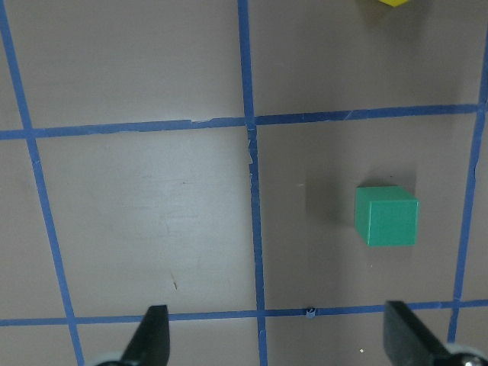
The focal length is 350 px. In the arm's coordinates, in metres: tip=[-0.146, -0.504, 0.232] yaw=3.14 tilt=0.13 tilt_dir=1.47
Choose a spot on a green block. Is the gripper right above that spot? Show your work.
Green block: pixel (386, 210)
Where the gripper would land: (260, 184)
Offset right in the picture ≈ 0.123 m
Offset up in the picture ≈ -0.018 m
Picture right, in the arm's axes = (cos(yaw), sin(yaw)) = (cos(3.14), sin(3.14)) = (-1.000, 0.002)
Picture up, in the arm's axes = (-sin(yaw), cos(yaw)) = (-0.002, -1.000)
Move = offset right * picture right + offset up * picture up = 0.123 * (-1.000, 0.002) + (-0.018) * (-0.002, -1.000) = (-0.123, 0.018) m
Target = tip + move = (-0.146, -0.504) + (-0.123, 0.018) = (-0.269, -0.486) m
Distance to move = sqrt((-0.123)^2 + 0.018^2) = 0.124 m
Lined up (within 0.02 m)? 0.124 >= 0.02, so no
